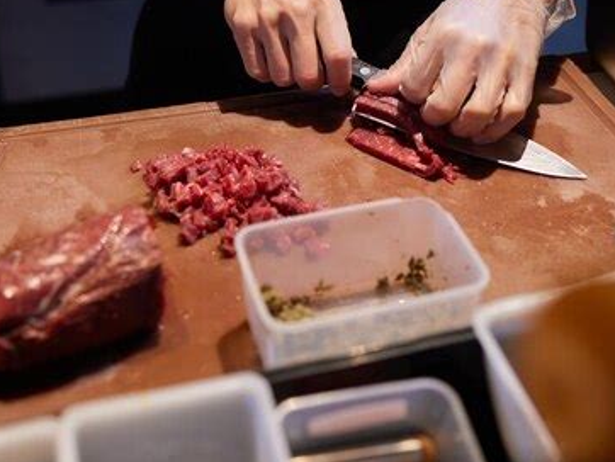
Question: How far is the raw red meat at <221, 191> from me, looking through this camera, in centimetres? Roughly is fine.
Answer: roughly 107 centimetres

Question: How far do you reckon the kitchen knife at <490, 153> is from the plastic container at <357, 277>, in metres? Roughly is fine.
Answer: roughly 0.16 metres

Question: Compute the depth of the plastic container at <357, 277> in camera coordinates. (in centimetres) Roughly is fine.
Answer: roughly 102 centimetres

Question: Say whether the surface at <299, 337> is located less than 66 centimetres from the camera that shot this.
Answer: no

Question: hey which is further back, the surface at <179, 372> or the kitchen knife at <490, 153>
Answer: the kitchen knife at <490, 153>

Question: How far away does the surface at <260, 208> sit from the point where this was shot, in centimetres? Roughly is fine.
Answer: roughly 106 centimetres

